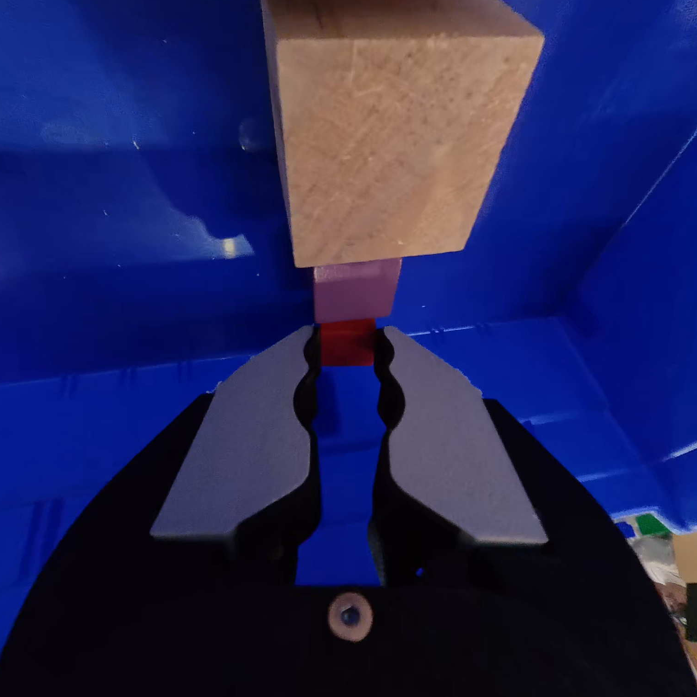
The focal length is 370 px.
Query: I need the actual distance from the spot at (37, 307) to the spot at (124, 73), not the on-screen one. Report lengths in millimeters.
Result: Roughly 86 millimeters in a straight line.
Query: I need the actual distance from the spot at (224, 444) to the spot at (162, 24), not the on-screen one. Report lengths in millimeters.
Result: Roughly 85 millimeters in a straight line.
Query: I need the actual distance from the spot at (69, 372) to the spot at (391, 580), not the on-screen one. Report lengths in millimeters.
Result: Roughly 152 millimeters in a straight line.
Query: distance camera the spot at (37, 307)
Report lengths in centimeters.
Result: The depth is 12.6 centimeters.
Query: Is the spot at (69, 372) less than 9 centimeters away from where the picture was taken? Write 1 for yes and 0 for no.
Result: 0
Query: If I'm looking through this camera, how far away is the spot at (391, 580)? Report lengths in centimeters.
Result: Around 8.6 centimeters.
